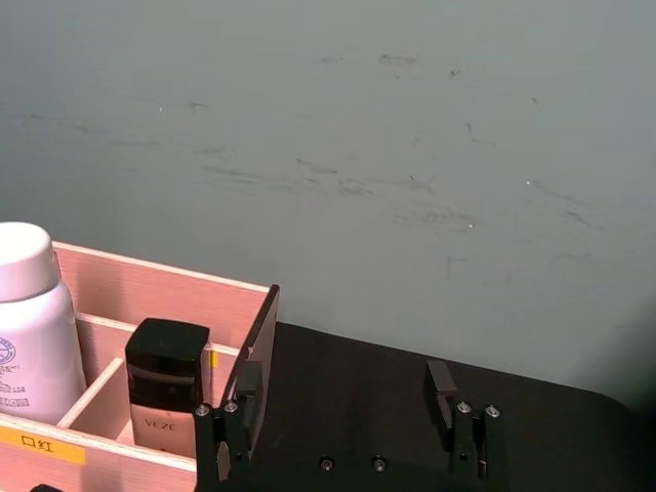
Does the spot at (603, 478) or the spot at (50, 332) sit farther from the camera? Tell me briefly. Answer: The spot at (603, 478), by depth.
How far is the spot at (50, 332) to the spot at (479, 246)? Tell me briefly. Answer: Roughly 35.4 centimeters in a straight line.
Depth difference? the spot at (368, 342) vs. the spot at (371, 49). Tell me briefly. Answer: 11.4 centimeters more distance.
